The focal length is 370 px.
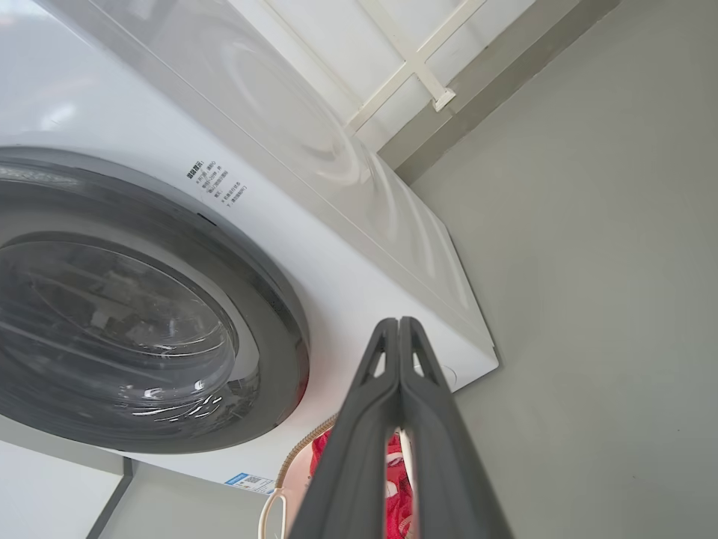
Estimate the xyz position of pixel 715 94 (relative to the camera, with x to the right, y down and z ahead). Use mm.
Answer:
(571, -284, 545)

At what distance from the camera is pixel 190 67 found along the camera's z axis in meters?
0.374

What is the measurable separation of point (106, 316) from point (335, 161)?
37.1 centimetres

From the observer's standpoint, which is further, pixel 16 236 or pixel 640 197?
pixel 640 197

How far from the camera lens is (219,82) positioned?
40.0 cm

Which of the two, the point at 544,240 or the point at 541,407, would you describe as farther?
the point at 544,240

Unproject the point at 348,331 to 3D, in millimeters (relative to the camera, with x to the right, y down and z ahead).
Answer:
(-13, 80, 474)

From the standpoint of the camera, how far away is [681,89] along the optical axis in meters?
0.603

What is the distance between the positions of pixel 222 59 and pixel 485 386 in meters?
0.569

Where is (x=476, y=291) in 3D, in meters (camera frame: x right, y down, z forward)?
(0.228, 0.043, 0.698)

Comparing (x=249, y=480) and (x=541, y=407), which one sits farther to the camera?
(x=249, y=480)

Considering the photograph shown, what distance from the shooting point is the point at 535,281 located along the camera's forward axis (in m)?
0.611

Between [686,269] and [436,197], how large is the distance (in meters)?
0.668

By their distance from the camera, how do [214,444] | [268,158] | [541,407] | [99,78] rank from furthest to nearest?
[214,444] → [541,407] → [268,158] → [99,78]

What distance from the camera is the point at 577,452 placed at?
0.408m

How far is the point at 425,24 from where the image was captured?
1.105 metres

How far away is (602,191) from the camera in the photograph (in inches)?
24.08

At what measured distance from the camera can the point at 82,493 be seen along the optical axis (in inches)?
60.55

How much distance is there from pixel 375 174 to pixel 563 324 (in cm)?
40.3

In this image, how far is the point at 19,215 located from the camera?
346mm

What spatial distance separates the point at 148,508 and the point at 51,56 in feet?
5.304

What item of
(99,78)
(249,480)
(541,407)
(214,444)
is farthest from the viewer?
(249,480)

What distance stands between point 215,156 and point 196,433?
0.445 m
